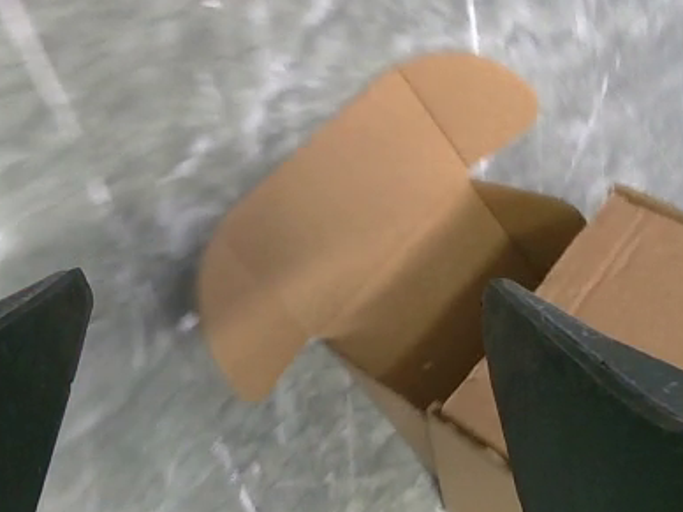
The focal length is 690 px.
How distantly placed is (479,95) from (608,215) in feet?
0.303

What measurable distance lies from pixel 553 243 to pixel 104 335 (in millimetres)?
189

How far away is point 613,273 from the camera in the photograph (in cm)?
23.6

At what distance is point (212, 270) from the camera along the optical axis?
0.837 ft

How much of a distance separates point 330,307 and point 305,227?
33 mm

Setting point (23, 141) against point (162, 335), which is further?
point (162, 335)

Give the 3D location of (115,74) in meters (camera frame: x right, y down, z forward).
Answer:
(-0.081, -0.065, 0.240)

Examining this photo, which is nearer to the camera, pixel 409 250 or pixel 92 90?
pixel 92 90

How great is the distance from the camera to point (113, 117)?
0.785 feet

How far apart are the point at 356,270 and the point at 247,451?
8.2 centimetres

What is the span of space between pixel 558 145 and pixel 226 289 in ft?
0.592

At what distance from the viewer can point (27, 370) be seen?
11.9 cm

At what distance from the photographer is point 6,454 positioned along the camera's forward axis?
11.2 centimetres

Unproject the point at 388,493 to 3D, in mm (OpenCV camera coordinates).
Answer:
(19, 96, 288)

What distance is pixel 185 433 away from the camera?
0.820ft

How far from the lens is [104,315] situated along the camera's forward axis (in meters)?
0.237

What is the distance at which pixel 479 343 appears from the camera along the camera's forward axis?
0.310 meters

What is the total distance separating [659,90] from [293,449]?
0.883 ft

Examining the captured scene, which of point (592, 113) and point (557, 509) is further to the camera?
point (592, 113)

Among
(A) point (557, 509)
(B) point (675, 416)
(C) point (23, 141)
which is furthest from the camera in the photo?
(C) point (23, 141)

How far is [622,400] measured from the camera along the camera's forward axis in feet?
0.282

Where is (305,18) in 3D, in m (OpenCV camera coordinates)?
(-0.015, -0.097, 0.275)

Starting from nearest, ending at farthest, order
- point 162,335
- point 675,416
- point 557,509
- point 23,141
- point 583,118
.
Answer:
1. point 675,416
2. point 557,509
3. point 23,141
4. point 162,335
5. point 583,118
